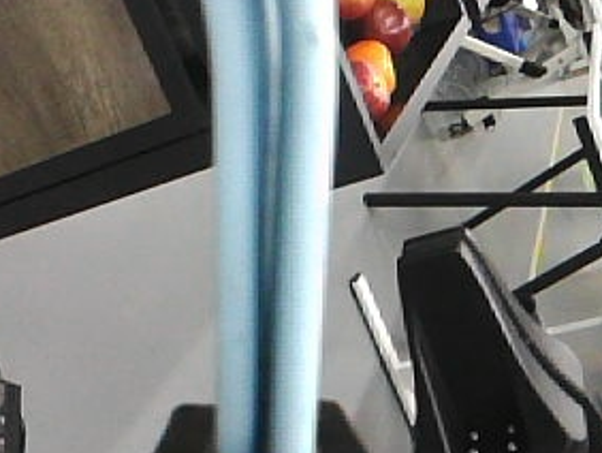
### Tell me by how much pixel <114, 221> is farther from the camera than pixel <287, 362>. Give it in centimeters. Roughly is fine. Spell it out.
one hundred eighty-six centimetres

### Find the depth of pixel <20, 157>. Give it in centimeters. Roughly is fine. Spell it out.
one hundred twenty-three centimetres

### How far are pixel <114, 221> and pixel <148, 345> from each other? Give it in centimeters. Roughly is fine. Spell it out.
twenty-four centimetres

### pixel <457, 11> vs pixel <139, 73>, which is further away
pixel <457, 11>

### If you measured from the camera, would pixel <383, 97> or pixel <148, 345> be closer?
pixel <383, 97>

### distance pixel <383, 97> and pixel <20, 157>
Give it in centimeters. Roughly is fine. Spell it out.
forty-three centimetres

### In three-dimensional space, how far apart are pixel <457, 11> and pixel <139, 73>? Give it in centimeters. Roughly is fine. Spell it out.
sixty-four centimetres

